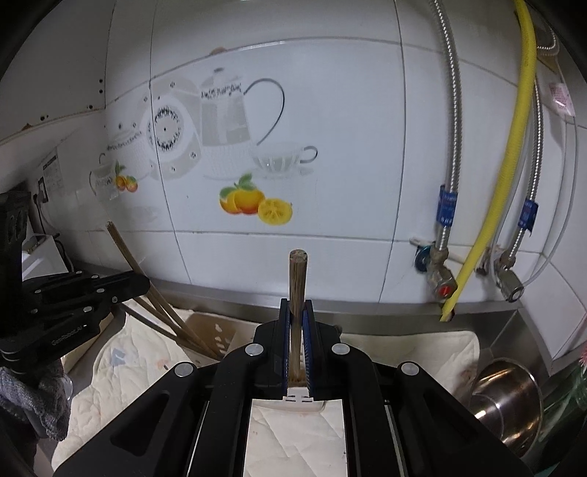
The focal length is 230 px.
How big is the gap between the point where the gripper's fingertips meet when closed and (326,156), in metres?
0.183

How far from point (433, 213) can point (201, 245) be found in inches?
13.29

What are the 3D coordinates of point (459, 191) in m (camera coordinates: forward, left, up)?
(0.220, -0.210, 0.073)

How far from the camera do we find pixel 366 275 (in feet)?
1.020

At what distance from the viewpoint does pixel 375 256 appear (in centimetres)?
29.3

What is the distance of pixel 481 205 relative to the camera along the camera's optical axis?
0.718 feet

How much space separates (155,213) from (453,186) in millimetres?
420

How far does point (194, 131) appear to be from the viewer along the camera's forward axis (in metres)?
0.245

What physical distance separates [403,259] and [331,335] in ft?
0.779

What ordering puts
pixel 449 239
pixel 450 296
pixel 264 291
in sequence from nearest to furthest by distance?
1. pixel 450 296
2. pixel 449 239
3. pixel 264 291

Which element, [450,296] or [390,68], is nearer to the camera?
[390,68]

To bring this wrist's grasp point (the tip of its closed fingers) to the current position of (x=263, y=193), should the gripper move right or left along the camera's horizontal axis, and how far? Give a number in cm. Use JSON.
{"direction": "left", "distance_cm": 3.8}

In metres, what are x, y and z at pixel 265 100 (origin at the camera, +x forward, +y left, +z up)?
(0.214, 0.030, 0.169)

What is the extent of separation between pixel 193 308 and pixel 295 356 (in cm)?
31.9

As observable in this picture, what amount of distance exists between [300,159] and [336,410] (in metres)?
0.359

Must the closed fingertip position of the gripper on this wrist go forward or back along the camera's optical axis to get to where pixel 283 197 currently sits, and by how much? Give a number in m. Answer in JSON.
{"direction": "forward", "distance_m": 0.145}

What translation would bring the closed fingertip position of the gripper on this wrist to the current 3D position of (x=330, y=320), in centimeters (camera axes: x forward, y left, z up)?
(20.6, -5.8, -7.3)

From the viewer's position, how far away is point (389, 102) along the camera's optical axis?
0.191 m

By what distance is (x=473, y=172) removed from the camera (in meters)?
0.202

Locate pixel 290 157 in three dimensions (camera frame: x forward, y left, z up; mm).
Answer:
(247, 2, 107)

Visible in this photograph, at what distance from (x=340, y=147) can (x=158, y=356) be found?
476 millimetres

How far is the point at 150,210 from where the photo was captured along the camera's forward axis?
32.3cm

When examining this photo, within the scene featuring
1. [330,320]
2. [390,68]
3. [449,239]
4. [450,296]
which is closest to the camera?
[390,68]

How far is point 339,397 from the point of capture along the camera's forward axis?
0.221ft

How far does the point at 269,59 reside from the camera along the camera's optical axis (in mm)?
186

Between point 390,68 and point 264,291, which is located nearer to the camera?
point 390,68

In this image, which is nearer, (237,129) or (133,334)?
(237,129)
